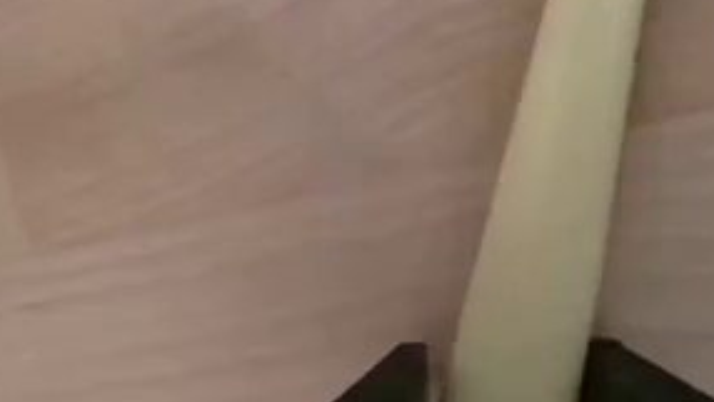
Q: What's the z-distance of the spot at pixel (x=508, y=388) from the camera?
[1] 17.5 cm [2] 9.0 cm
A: [2] 9.0 cm
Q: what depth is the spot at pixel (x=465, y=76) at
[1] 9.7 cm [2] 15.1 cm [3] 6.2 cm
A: [1] 9.7 cm
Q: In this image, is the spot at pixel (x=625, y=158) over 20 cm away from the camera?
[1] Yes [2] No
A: [2] No
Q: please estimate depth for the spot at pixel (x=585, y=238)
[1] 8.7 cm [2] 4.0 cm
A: [1] 8.7 cm
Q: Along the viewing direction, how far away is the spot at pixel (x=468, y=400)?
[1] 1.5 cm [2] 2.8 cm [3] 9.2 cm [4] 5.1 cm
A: [3] 9.2 cm
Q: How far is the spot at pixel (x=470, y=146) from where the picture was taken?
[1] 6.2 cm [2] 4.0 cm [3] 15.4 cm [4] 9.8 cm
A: [4] 9.8 cm
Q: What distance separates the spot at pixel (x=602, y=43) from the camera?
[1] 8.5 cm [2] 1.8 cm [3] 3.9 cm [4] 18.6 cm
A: [1] 8.5 cm
